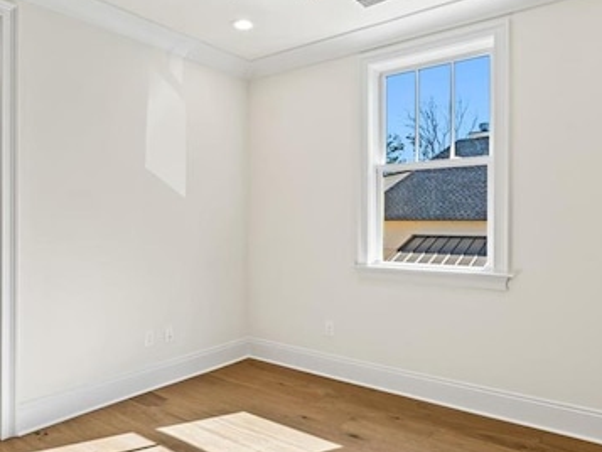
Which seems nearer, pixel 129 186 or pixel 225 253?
pixel 129 186

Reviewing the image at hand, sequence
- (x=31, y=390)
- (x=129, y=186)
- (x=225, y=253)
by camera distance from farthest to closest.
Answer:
(x=225, y=253) → (x=129, y=186) → (x=31, y=390)

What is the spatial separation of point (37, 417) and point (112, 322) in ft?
2.39

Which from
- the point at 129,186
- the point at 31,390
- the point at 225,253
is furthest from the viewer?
the point at 225,253

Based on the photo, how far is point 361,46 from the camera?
3682 millimetres

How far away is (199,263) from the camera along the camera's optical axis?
3944 millimetres

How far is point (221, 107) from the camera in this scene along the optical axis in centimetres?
411

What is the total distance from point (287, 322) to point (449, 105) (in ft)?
7.23

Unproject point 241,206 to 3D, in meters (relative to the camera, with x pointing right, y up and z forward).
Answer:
(-0.58, 0.19, 4.37)

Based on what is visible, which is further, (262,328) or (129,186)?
(262,328)

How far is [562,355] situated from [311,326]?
1.80m

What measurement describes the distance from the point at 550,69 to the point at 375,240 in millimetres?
1628

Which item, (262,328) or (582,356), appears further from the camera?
(262,328)

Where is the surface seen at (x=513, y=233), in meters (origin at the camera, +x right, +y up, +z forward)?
(1.33, -0.04, 3.17)

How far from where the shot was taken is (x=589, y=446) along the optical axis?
2858 mm

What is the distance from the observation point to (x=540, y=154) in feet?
10.1

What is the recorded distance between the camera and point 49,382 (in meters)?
2.83

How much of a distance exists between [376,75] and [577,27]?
134 cm

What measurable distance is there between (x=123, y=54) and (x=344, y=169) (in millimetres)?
1895

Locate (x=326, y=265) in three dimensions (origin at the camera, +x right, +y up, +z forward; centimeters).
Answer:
(19, -33, 397)

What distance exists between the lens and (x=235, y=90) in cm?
426

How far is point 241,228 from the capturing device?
4371mm

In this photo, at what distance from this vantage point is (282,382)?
3772 millimetres
